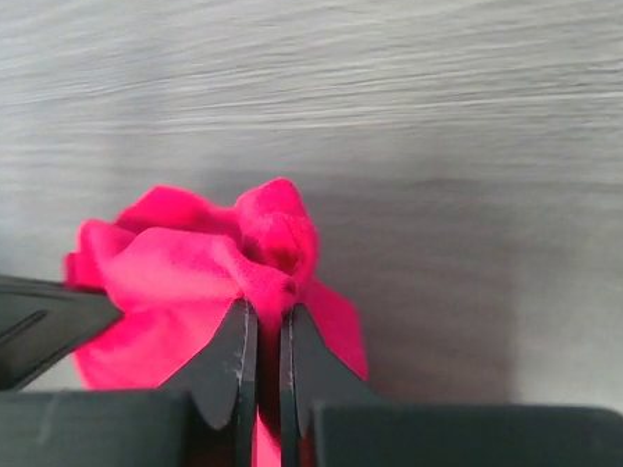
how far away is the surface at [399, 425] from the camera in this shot About 3.5 centimetres.
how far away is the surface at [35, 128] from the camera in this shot About 46.6 centimetres.
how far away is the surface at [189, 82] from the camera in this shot About 34.7 centimetres.
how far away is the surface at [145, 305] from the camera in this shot About 23.9 centimetres.
